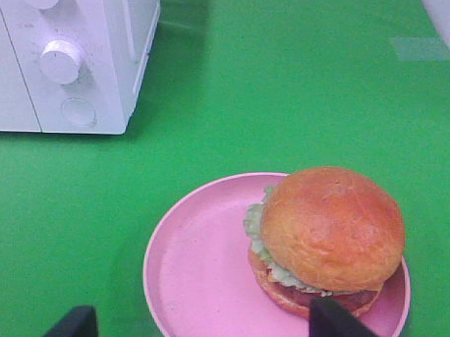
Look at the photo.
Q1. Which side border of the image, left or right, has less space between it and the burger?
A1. right

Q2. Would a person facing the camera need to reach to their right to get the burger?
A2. no

